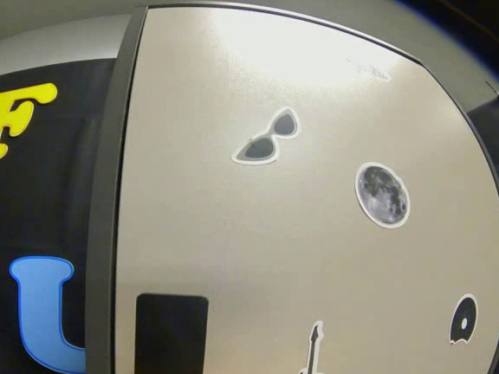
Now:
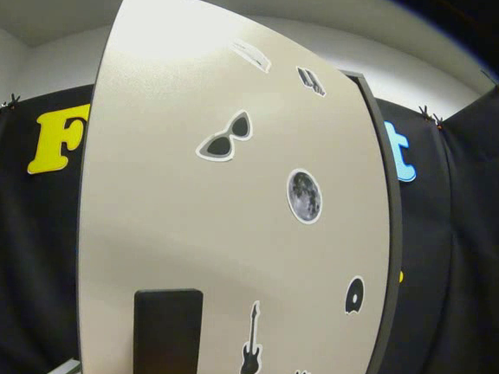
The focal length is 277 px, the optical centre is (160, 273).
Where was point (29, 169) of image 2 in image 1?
out of view
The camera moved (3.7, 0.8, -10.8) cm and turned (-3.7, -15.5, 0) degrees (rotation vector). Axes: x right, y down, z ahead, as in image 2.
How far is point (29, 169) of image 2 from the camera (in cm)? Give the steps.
Same point in image 1: out of view, so can't triangulate
Estimated depth: about 74.7 cm
